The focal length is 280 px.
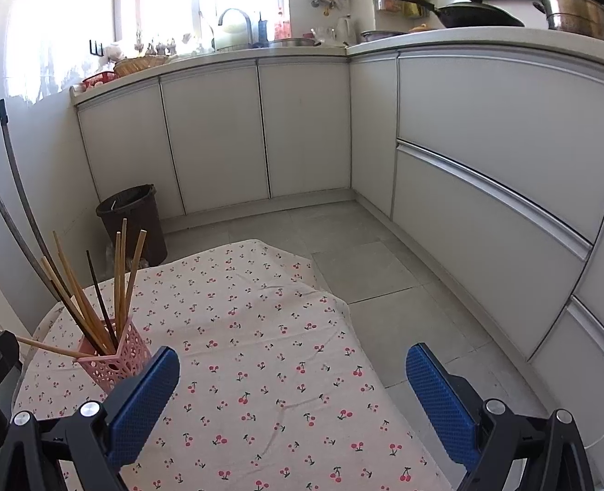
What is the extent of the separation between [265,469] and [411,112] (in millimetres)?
952

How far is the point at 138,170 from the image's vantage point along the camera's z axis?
1066 mm

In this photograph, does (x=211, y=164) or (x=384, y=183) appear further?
(x=211, y=164)

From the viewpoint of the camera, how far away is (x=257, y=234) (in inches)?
48.13

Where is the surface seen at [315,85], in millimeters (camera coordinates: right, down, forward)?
(64, -702, 1097)

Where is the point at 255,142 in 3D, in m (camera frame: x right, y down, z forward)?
(-0.199, -0.452, 1.162)

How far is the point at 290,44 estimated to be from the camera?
1.113 metres

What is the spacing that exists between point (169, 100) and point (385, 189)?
3.120ft

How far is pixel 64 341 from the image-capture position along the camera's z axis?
38.0cm

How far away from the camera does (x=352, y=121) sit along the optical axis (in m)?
1.209

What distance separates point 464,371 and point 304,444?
0.526m

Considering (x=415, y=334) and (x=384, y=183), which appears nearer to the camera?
(x=415, y=334)

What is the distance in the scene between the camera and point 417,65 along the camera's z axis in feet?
2.220

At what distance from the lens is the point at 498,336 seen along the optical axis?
612mm

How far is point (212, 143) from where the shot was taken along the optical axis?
1113 millimetres

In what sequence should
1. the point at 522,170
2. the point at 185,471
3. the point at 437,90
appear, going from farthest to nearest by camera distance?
the point at 437,90 → the point at 522,170 → the point at 185,471

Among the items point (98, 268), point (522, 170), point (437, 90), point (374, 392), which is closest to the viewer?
point (374, 392)

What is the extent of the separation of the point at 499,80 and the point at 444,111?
22.0 centimetres

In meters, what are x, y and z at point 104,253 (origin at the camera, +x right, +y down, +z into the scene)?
(-0.868, 0.017, 1.028)

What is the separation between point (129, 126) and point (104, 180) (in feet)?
0.901

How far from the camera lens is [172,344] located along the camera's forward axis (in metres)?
0.387

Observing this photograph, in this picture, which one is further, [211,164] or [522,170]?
[211,164]

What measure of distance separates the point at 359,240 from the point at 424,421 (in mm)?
760
